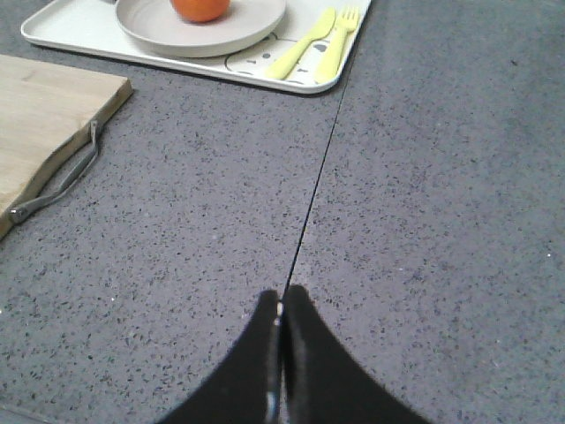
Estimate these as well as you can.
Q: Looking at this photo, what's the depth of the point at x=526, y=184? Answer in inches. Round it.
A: I'd estimate 14 inches.
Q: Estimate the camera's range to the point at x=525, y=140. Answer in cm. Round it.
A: It's roughly 39 centimeters from the lens.
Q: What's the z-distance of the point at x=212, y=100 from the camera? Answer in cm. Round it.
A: 43 centimeters or so.
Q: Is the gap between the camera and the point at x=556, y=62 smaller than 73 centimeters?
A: yes
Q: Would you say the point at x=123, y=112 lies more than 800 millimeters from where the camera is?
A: no
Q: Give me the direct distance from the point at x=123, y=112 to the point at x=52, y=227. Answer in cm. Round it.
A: Straight line: 14 centimeters.
